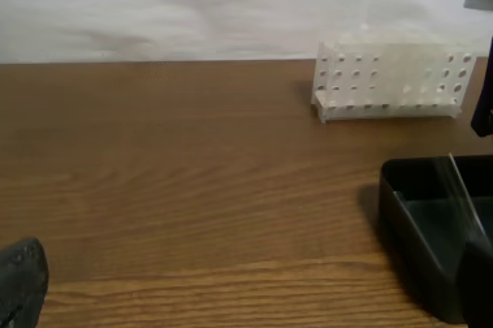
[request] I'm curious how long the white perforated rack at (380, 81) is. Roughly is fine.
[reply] 187 millimetres
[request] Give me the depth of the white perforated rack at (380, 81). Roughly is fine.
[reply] 487 millimetres
